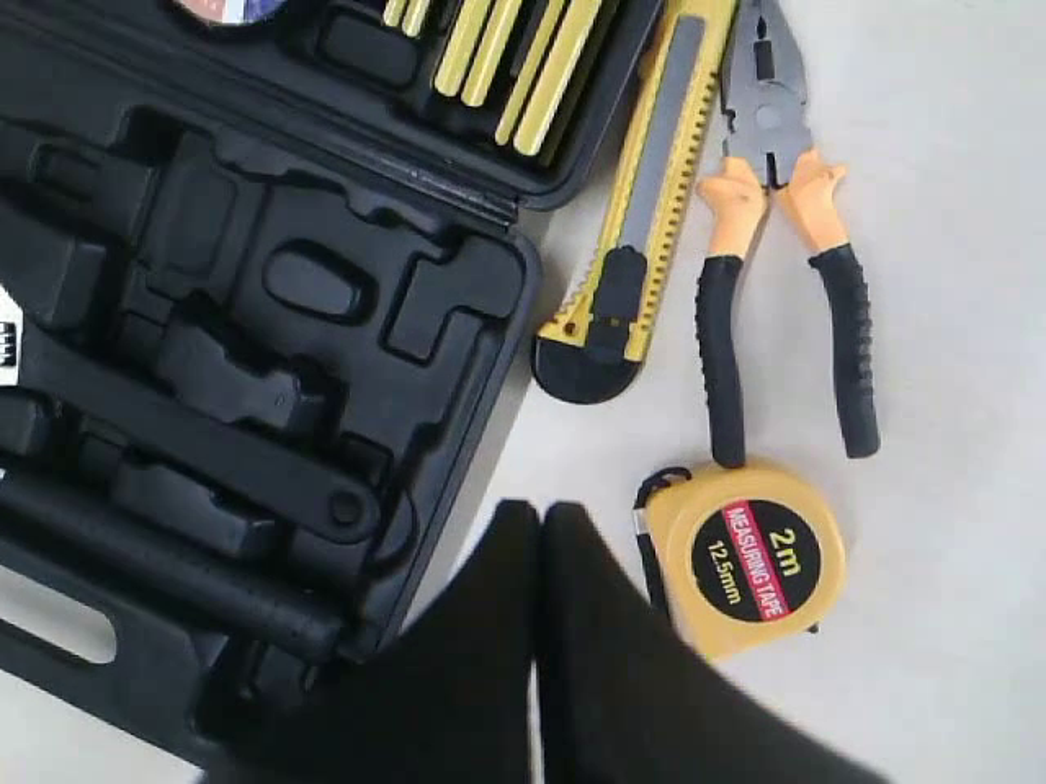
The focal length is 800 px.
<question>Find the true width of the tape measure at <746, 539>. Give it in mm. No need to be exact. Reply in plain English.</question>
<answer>Maybe 65 mm.</answer>
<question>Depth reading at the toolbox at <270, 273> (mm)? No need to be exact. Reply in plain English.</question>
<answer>Maybe 276 mm.</answer>
